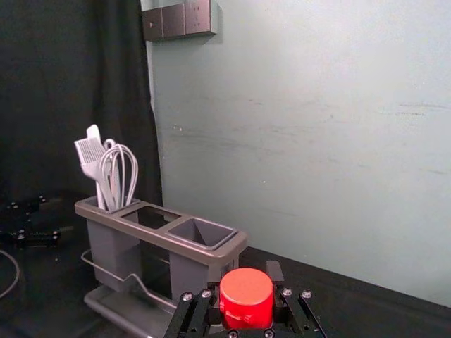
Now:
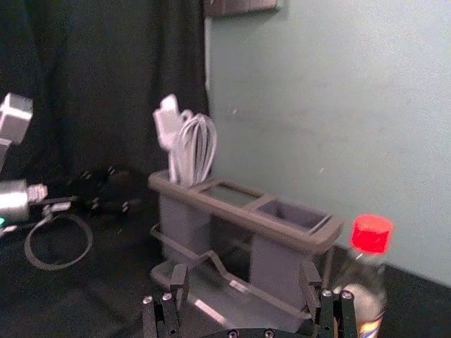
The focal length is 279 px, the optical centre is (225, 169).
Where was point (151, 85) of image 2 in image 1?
[93, 106]
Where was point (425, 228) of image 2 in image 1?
[355, 230]
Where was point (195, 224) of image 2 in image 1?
[123, 247]
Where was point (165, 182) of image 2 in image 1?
[92, 208]
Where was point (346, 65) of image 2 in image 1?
[277, 85]
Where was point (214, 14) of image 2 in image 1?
[154, 37]
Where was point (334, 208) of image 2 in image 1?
[278, 217]
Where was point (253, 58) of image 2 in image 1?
[194, 78]
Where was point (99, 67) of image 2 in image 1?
[34, 90]
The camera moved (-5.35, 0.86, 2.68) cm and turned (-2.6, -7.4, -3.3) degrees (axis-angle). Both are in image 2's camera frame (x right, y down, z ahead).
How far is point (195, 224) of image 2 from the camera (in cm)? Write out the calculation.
In image 1: (123, 247)
Lens distortion: small
Corrected for the turn = (123, 247) rotated by (2.6, 7.4, 3.3) degrees = (159, 226)
Shift in x = 159 − 195 = -36 px
Pixels from centre = 159 − 225 = -66 px
Depth = (focal length × move right − pixels from centre × move ahead) ÷ shift = (279 × (-5.35) − (-66) × 2.68) ÷ (-36) = (-1492.65 − (-176.88)) ÷ (-36) = -1315.77 ÷ (-36) = 36.5 cm
